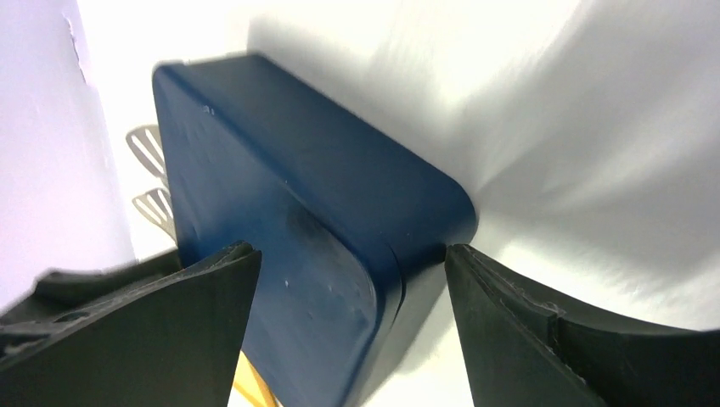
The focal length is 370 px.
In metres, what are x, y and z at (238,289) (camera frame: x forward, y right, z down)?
(0.126, -0.041, 0.030)

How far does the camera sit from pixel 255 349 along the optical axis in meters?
0.253

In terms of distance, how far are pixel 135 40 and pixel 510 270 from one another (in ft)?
1.321

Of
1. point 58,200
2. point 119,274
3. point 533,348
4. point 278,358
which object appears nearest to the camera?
point 533,348

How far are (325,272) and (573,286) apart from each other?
99 mm

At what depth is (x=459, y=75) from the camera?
5.63 inches

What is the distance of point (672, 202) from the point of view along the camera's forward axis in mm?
112

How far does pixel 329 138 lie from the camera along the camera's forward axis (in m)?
0.169

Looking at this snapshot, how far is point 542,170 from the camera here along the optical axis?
13.5 cm

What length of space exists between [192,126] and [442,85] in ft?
0.415

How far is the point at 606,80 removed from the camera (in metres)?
0.111

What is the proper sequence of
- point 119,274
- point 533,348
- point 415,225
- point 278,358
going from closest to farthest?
1. point 533,348
2. point 415,225
3. point 278,358
4. point 119,274

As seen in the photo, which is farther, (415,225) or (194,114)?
(194,114)

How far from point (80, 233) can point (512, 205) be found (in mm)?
868

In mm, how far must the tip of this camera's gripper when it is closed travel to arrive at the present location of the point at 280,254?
39

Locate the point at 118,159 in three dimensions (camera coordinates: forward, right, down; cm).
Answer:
(60.9, -39.8, -7.2)

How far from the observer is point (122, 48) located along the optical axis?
0.388m

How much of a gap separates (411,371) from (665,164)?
19.8 centimetres

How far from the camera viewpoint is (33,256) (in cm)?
70.3

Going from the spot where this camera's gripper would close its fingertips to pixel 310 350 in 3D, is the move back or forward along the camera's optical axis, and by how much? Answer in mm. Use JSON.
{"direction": "forward", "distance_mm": 35}

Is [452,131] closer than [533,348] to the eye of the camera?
No

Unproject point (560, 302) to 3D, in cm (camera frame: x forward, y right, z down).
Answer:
(8.5, 4.7, 2.3)

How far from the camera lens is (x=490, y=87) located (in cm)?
13.7

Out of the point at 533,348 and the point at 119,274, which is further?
the point at 119,274

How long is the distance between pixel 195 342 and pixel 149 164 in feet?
1.078

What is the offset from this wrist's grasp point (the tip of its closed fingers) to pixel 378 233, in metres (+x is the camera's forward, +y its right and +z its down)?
(-0.018, 0.010, -0.007)

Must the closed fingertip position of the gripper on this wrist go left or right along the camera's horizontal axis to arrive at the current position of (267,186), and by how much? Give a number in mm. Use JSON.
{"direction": "left", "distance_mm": 35}
